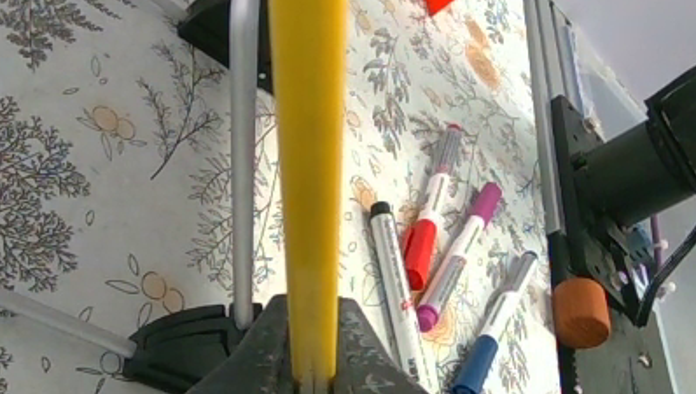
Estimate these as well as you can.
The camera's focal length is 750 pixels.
Q1. For this image, determine the depth of the point at (x=312, y=249).
A1. ~79 mm

Q2. Between the point at (x=639, y=11) and the point at (x=163, y=175), which is further from where the shot was taken?
A2. the point at (x=639, y=11)

Q3. Estimate how far the point at (x=350, y=182) lies from the point at (x=137, y=354) in the physical scene.
A3. ~157 mm

Q4. In terms of distance from the camera, does the point at (x=665, y=74) exceed the point at (x=137, y=354)? Write 1 for yes and 0 for no.
A4. 1

Q5. How long would a straight line from the point at (x=639, y=11) to the point at (x=665, y=74) be?
A5. ~89 mm

Q6. What's the depth to the point at (x=350, y=182)?
A6. ~345 mm

